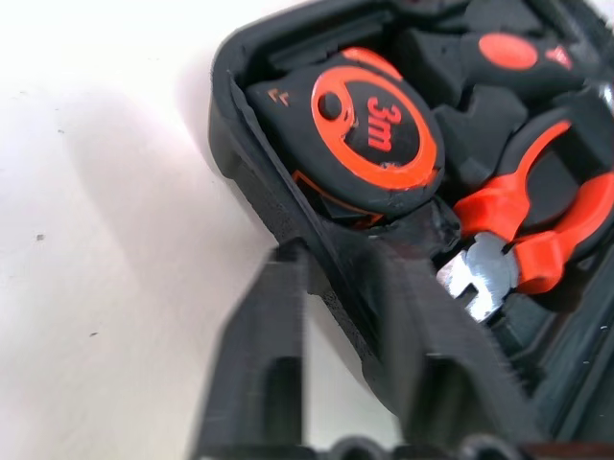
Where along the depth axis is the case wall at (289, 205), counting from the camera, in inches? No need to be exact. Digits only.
4
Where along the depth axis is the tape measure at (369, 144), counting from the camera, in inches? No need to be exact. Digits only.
4
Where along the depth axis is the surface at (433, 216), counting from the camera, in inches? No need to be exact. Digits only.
4
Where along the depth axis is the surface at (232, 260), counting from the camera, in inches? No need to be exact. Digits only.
5
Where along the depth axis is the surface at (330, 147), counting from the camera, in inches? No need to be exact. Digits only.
4
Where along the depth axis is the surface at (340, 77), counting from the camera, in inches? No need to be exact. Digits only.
4
